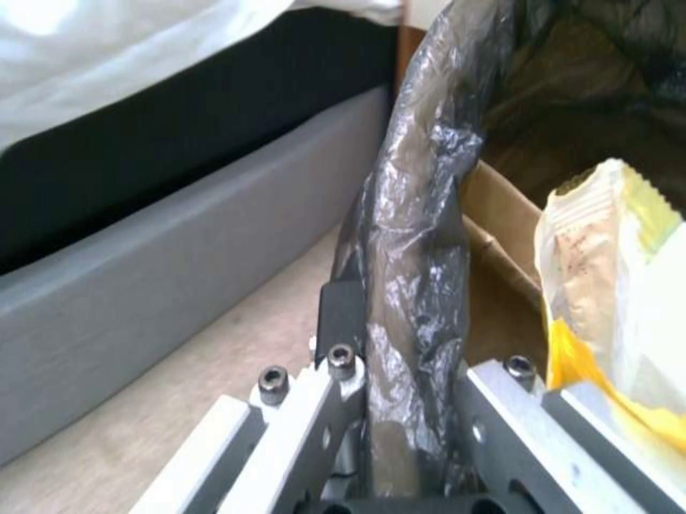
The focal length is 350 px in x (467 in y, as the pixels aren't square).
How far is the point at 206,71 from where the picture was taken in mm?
432

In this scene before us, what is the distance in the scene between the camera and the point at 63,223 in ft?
1.267

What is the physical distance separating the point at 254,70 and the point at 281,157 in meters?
0.122

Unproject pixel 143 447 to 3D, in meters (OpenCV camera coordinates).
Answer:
(-0.256, 0.180, 0.446)

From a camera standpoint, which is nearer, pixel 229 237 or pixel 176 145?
pixel 176 145

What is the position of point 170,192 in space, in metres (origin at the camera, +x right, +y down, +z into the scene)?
(-0.230, -0.068, 0.467)

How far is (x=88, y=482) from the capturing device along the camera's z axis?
16.21 inches

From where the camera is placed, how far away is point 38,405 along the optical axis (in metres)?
0.403

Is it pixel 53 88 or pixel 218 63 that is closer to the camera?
pixel 53 88

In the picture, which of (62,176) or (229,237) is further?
(229,237)

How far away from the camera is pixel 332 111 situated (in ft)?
2.061

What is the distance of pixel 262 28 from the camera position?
1.488 feet

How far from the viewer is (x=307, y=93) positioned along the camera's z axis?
56.3cm

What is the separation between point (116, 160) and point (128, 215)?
5.9cm

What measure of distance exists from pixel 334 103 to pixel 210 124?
223 mm

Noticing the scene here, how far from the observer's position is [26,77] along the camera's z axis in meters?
0.287

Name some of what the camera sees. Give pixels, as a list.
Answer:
- packet [614, 285]

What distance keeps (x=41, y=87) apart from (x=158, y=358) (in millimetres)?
302
